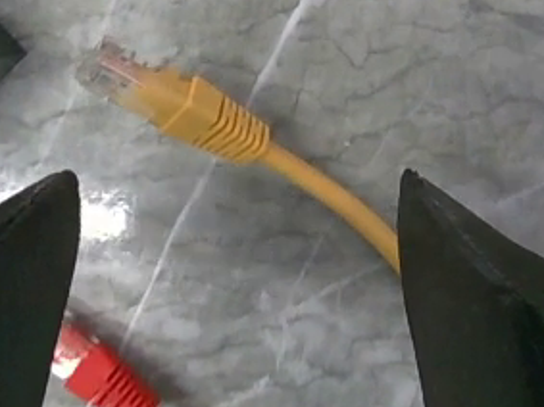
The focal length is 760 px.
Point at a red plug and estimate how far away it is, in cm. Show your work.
Pixel: (85, 363)
Endpoints: (85, 400), (116, 358)
Apparent size = √((116 − 85)² + (400 − 358)²) = 52 px
Actual size ≈ 1.3 cm
Distance = focal length × actual size / apparent size = 760 × 1.3 / 52 = 19.0 cm
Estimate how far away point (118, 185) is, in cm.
19.5
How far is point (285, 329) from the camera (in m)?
0.20
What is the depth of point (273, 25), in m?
0.19
